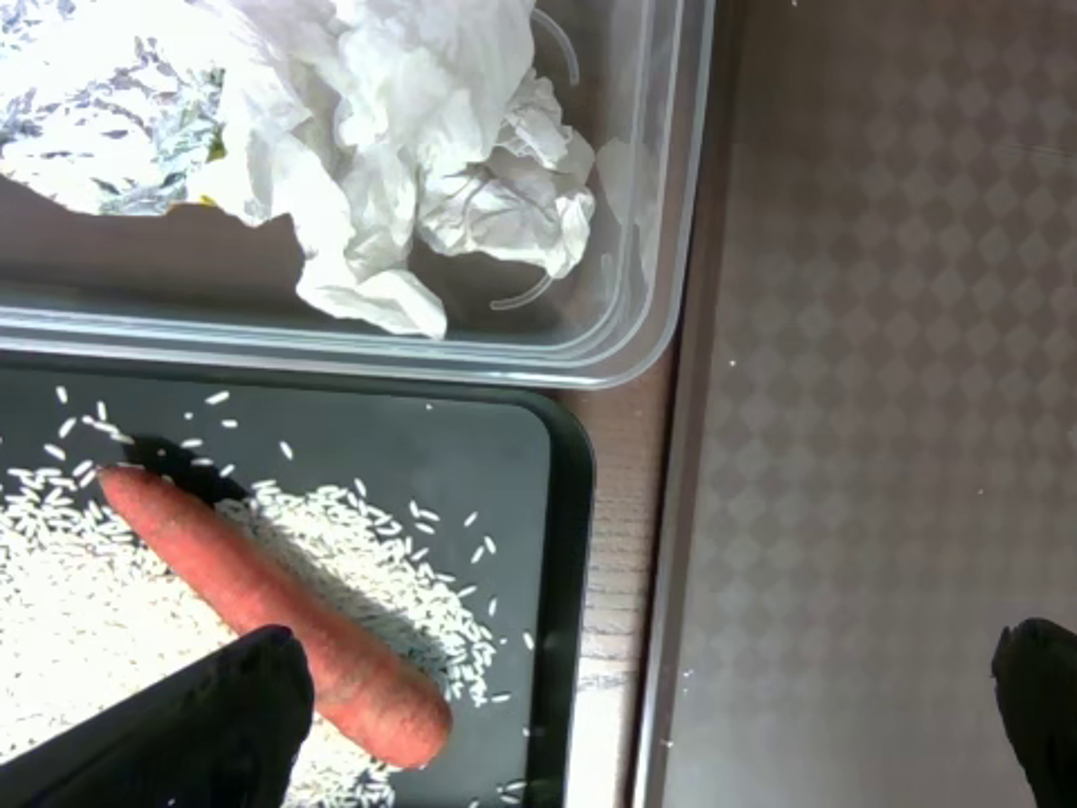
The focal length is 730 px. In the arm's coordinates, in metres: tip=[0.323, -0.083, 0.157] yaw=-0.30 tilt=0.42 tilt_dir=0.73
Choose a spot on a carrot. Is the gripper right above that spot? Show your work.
Carrot: at (380, 699)
Going straight down, the gripper lands at: (539, 456)
Error right in the picture ≈ -0.052 m
Error up in the picture ≈ -0.070 m
Picture right, in the arm's axes = (cos(yaw), sin(yaw)) = (cos(-0.30), sin(-0.30)) = (0.955, -0.296)
Picture up, in the arm's axes = (-sin(yaw), cos(yaw)) = (0.296, 0.955)
Move = error right × picture right + error up × picture up = -0.052 × (0.955, -0.296) + (-0.070) × (0.296, 0.955) = (-0.070, -0.051) m
Target = tip + move = (0.323, -0.083) + (-0.070, -0.051) = (0.253, -0.134) m
Length of the move = √((-0.070)² + (-0.051)²) = 0.087 m
Lined up (within 0.02 m)? 0.087 ≥ 0.02, so no
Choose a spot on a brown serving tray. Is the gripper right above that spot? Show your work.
Brown serving tray: at (1024, 333)
Going straight down, the gripper lands at: (539, 456)
Error right in the picture ≈ 0.190 m
Error up in the picture ≈ 0.044 m
Picture right, in the arm's axes = (cos(yaw), sin(yaw)) = (cos(-0.30), sin(-0.30)) = (0.955, -0.296)
Picture up, in the arm's axes = (-sin(yaw), cos(yaw)) = (0.296, 0.955)
Move = error right × picture right + error up × picture up = 0.190 × (0.955, -0.296) + 0.044 × (0.296, 0.955) = (0.194, -0.014) m
Target = tip + move = (0.323, -0.083) + (0.194, -0.014) = (0.517, -0.097) m
Length of the move = √(0.194² + (-0.014)²) = 0.195 m
Lined up (within 0.02 m)? 0.195 ≥ 0.02, so no
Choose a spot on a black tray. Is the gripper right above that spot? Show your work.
Black tray: at (470, 450)
Going straight down, the gripper lands at: (539, 456)
Error right in the picture ≈ -0.023 m
Error up in the picture ≈ 0.003 m
Picture right, in the arm's axes = (cos(yaw), sin(yaw)) = (cos(-0.30), sin(-0.30)) = (0.955, -0.296)
Picture up, in the arm's axes = (-sin(yaw), cos(yaw)) = (0.296, 0.955)
Move = error right × picture right + error up × picture up = -0.023 × (0.955, -0.296) + 0.003 × (0.296, 0.955) = (-0.021, 0.010) m
Target = tip + move = (0.323, -0.083) + (-0.021, 0.010) = (0.302, -0.073) m
Length of the move = √((-0.021)² + 0.010²) = 0.023 m
Lined up (within 0.02 m)? 0.023 ≥ 0.02, so no
